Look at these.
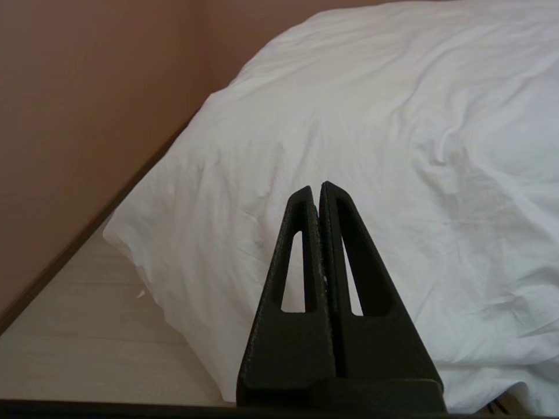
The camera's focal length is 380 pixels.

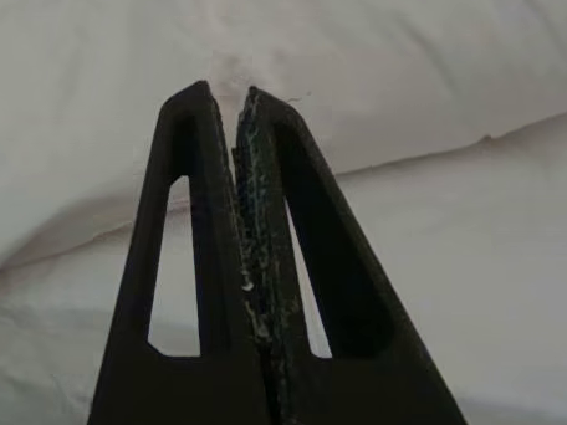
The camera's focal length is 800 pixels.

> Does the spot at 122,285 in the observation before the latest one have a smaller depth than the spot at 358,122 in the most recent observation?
no
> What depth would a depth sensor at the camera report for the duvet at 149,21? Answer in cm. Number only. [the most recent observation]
54.4
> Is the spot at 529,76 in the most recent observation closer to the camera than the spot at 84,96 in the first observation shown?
yes
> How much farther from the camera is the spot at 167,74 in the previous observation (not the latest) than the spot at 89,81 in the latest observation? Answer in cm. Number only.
158.2
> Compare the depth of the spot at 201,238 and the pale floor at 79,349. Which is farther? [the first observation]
pale floor at 79,349
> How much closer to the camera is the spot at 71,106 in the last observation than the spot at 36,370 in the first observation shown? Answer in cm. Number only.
42.6
